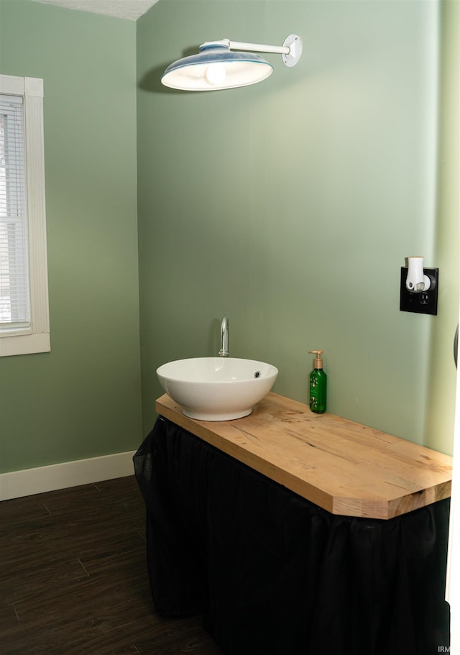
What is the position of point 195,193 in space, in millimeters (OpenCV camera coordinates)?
(-169, -647, 2912)

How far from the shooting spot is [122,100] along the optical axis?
11.1 feet

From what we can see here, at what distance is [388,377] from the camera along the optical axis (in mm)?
1871

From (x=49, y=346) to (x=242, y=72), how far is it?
6.10ft

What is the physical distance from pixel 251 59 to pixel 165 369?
1099 millimetres

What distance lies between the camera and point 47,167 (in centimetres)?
321

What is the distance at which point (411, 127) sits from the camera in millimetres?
1727

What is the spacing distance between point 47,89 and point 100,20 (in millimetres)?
494

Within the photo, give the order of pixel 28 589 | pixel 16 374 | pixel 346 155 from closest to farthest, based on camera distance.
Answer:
1. pixel 346 155
2. pixel 28 589
3. pixel 16 374

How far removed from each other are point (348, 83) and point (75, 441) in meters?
2.44

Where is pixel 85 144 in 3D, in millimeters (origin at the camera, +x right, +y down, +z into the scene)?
(-794, -1005, 3312)

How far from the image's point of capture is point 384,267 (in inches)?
73.1

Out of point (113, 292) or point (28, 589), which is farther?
point (113, 292)

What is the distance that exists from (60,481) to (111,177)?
5.72ft

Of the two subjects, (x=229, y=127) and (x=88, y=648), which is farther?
(x=229, y=127)

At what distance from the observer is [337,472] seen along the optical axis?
60.4 inches

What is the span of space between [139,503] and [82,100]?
220cm

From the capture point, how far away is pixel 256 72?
83.1 inches

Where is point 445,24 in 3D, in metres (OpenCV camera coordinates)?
(0.58, -0.81, 1.60)

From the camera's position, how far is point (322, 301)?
213 cm

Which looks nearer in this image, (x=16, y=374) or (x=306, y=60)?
(x=306, y=60)

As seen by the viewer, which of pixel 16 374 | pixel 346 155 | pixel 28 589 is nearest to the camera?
pixel 346 155

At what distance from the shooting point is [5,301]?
10.5ft
